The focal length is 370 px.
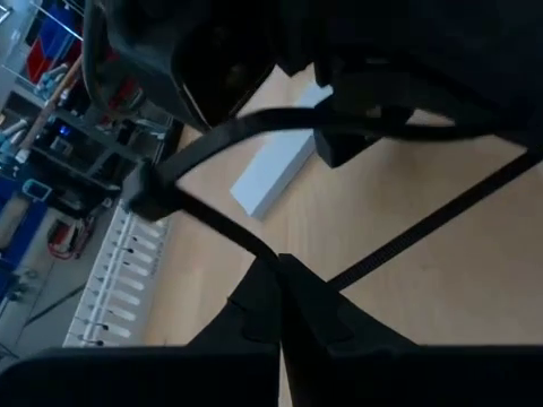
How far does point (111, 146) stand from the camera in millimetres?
3167

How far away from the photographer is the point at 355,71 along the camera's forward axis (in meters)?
0.126

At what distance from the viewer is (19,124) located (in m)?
3.259

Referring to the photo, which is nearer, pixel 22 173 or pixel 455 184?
pixel 455 184

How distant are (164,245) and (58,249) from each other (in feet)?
11.866

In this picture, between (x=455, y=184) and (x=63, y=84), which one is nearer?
(x=455, y=184)

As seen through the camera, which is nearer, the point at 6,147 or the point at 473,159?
the point at 473,159

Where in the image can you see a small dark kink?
[143,201]

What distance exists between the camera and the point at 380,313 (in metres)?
0.160

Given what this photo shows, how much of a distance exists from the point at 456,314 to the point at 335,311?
0.295 feet

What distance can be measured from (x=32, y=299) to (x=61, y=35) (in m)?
2.997

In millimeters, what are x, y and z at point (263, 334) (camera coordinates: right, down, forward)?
(-2, 22, 62)

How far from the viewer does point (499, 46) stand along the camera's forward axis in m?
0.087

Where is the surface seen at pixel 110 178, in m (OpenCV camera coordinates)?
(-1.601, -0.252, 3.539)

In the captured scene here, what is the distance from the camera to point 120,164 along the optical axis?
11.917 feet

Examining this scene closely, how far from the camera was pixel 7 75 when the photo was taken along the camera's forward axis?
12.458 feet

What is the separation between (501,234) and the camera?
0.465 feet

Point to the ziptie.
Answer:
(207, 222)

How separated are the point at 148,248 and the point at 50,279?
12.570 feet
